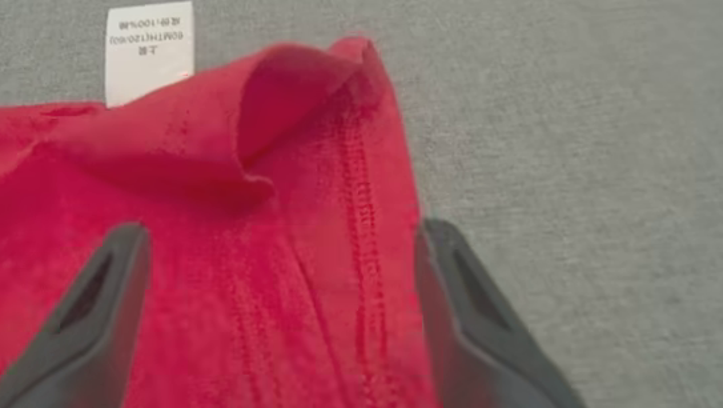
Input: Please compute the straight-line distance between the surface at (19, 238) and the surface at (185, 360). (in m) Tell me briefly.
Output: Around 0.054 m.
Input: I'd like the distance from the camera to the surface at (19, 238). (in m) Tell me briefly.
Output: Looks like 0.150 m.
Input: For this image, determine the depth of the surface at (185, 360). (in m) Tell me briefly.
Output: I'd say 0.135 m.
Input: Which is closer to where the photo was taken from, the surface at (657, 11) or the surface at (521, 170)? Tell me briefly.
Output: Should be the surface at (521, 170).
Input: What depth would a depth sensor at the camera report for the surface at (370, 276)? (in m) Tell me briefly.
Output: The camera is 0.149 m from the surface at (370, 276).
Input: How far away from the viewer does the surface at (336, 359) sit? (in m) Tell me briefly.
Output: 0.135 m or so.
Input: Roughly how far is the surface at (657, 11) from the surface at (370, 276) in the actual scene? (in m) Tell me briefly.
Output: It comes to 0.136 m.
